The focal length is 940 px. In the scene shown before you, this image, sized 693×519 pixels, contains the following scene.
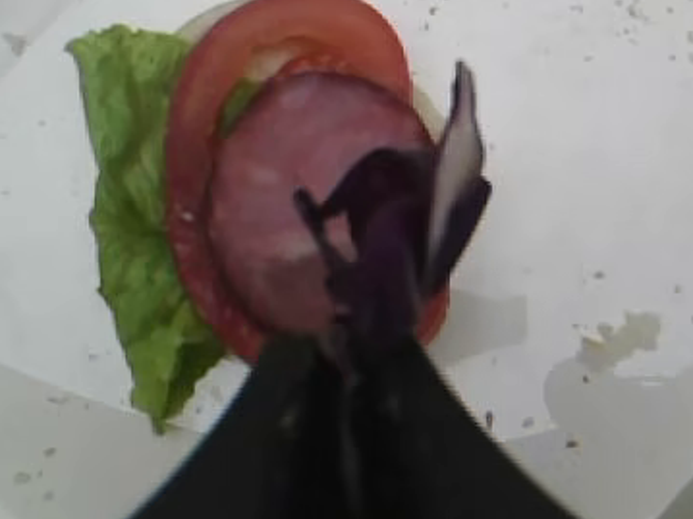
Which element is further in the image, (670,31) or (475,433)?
(670,31)

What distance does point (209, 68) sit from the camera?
0.709ft

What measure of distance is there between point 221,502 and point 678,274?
18.9 cm

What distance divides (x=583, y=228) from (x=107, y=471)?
13.6cm

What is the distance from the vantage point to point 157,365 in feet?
0.729

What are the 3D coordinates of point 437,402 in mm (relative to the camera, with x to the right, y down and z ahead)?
(9, 15, 99)

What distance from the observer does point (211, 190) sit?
0.209 metres

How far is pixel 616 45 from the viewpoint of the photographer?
0.791 ft

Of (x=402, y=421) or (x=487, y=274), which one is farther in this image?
(x=487, y=274)

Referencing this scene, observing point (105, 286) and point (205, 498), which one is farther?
point (105, 286)

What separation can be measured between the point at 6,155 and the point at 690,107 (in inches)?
6.92

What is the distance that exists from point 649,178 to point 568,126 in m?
0.024

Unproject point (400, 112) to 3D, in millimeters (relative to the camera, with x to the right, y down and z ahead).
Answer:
(12, -33, 210)

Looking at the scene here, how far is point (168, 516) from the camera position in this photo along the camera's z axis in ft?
0.258

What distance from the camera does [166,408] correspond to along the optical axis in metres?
0.234

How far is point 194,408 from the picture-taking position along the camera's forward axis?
0.804ft

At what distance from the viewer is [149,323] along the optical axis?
0.227m

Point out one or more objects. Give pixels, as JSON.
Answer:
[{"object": "patty", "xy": [288, 195]}]
